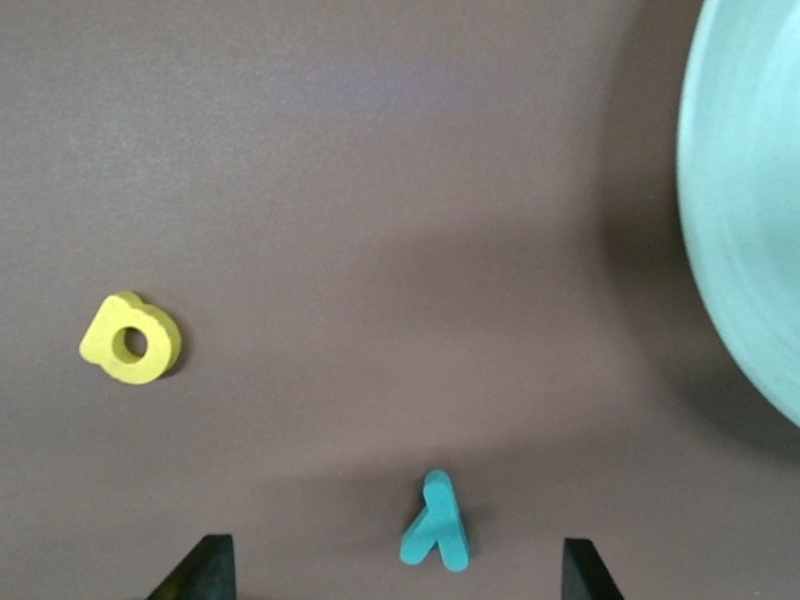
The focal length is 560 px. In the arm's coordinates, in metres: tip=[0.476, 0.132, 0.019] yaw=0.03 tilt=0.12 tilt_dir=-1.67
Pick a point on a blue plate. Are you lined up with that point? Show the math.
Blue plate: pixel (787, 143)
Going straight down, the gripper lands at: (409, 503)
Error right in the picture ≈ 0.109 m
Error up in the picture ≈ 0.115 m
Picture right, in the arm's axes = (cos(yaw), sin(yaw)) = (cos(0.03), sin(0.03)) = (1.000, 0.030)
Picture up, in the arm's axes = (-sin(yaw), cos(yaw)) = (-0.030, 1.000)
Move = error right · picture right + error up · picture up = 0.109 · (1.000, 0.030) + 0.115 · (-0.030, 1.000) = (0.106, 0.118) m
Target = tip + move = (0.476, 0.132) + (0.106, 0.118) = (0.582, 0.250) m
Length of the move = √(0.106² + 0.118²) = 0.159 m
Lined up (within 0.02 m)? 0.159 ≥ 0.02, so no
